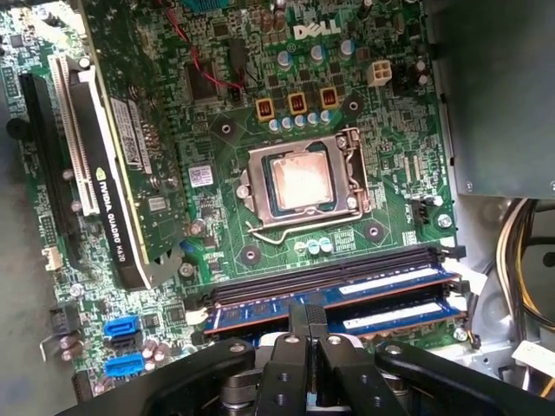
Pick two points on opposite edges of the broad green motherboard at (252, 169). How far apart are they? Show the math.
Physical span ≈ 24.3 cm
Edges: (33, 204), (441, 139)
Apparent span = sqrt((441 - 33)^2 + (204 - 139)^2) = 413 px
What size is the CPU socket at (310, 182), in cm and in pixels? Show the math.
Physical span ≈ 7.4 cm
Edges: (241, 198), (364, 170)
Apparent span = sqrt((364 - 241)^2 + (198 - 170)^2) = 126 px
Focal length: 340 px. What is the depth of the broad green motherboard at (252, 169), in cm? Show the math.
Depth = focal length * physical span / apparent span = 340 * 24.3 / 413 = 20.0 cm
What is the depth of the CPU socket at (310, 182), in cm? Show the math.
Depth = focal length * physical span / apparent span = 340 * 7.4 / 126 = 20.0 cm
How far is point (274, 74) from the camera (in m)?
0.196
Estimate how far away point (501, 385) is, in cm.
8.7
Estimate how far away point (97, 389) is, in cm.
20.6
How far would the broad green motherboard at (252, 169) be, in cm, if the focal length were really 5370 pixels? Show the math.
Depth = focal length * physical span / apparent span = 5370 * 24.3 / 413 = 316.0 cm
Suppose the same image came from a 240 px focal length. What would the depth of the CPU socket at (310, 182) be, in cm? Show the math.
Depth = focal length * physical span / apparent span = 240 * 7.4 / 126 = 14.1 cm
